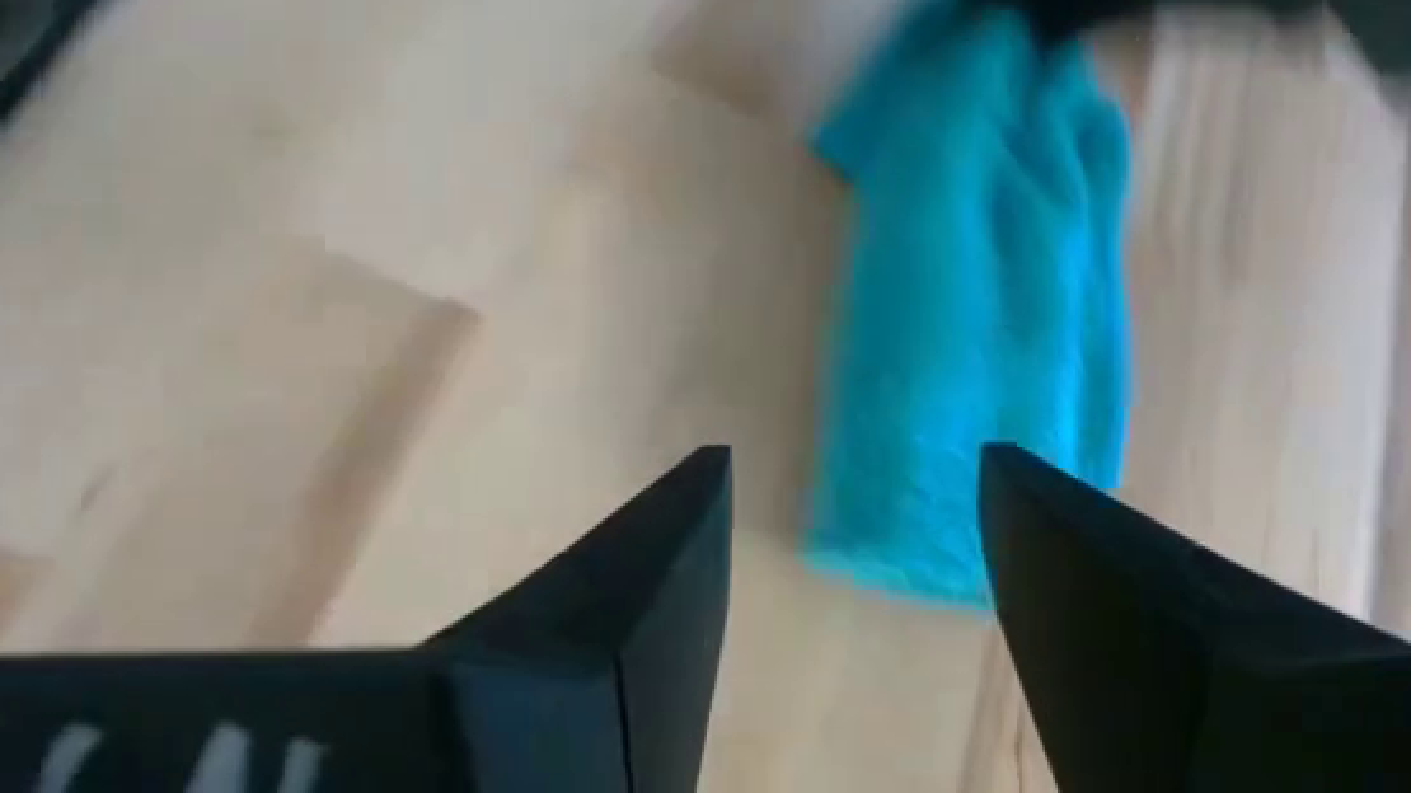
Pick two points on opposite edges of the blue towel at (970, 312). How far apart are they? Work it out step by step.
True size ≈ 13.2 cm
Endpoints: (963, 603), (978, 8)
Apparent size = √((978 − 963)² + (603 − 8)²) = 595 px
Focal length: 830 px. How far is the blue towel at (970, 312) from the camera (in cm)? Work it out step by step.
Depth = focal length × true size ÷ apparent size = 830 × 13.2 ÷ 595 = 18.4 cm
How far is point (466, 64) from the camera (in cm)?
18.1
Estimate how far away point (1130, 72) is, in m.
0.223
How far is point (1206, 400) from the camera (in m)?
0.200
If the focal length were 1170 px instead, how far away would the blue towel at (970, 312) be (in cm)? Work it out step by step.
Depth = focal length × true size ÷ apparent size = 1170 × 13.2 ÷ 595 = 26.0 cm
